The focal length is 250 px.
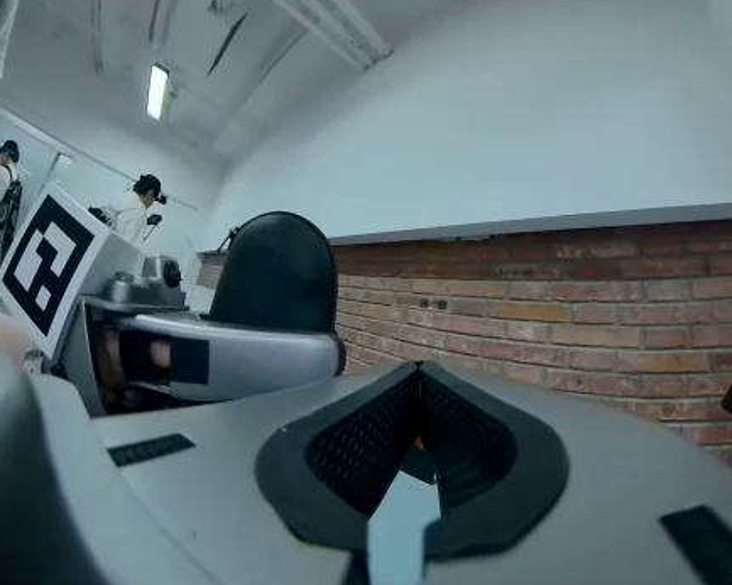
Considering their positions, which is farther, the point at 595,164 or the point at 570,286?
the point at 570,286

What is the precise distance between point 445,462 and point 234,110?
13.228ft

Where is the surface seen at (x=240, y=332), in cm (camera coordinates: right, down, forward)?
(-5.4, 1.8, 11.1)

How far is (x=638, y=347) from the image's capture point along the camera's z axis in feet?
1.341

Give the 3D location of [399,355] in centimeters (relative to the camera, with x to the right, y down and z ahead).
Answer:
(11.8, 23.3, 93.6)

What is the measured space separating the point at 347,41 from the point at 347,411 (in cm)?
228.0

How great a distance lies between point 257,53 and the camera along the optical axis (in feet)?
6.035

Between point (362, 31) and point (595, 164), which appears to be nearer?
point (595, 164)

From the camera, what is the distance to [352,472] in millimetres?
83

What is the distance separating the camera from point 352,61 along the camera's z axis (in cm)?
153.7

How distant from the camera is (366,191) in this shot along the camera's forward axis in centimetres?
111.4

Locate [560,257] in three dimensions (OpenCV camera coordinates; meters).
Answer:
(0.539, -0.081, 0.583)

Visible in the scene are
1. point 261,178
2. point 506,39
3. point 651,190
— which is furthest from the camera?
point 261,178

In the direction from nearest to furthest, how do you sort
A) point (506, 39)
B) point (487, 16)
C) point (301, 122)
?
point (506, 39)
point (487, 16)
point (301, 122)

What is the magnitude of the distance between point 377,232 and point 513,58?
928 mm

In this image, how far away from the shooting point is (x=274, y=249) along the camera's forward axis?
14.3cm

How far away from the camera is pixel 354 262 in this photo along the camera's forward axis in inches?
49.06

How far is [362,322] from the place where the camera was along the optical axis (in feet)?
3.655

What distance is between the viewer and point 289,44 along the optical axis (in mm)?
1689

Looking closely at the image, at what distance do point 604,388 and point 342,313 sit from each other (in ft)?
3.384

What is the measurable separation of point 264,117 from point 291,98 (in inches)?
24.25

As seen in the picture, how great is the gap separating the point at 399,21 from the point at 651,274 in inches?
88.21

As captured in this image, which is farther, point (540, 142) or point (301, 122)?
point (301, 122)
